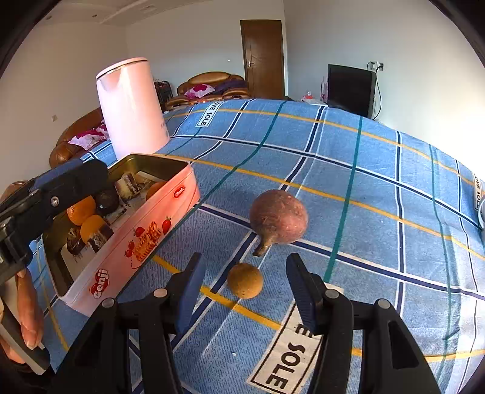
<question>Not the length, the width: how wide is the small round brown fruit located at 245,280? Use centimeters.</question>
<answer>2.7</answer>
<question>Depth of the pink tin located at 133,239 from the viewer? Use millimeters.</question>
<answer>146</answer>
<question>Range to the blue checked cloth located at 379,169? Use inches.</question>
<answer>8.9</answer>
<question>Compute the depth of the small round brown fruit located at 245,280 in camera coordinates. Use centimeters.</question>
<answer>12.3</answer>
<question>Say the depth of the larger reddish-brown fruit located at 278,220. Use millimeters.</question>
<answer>142</answer>
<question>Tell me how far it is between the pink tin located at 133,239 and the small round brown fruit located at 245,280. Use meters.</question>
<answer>0.106</answer>
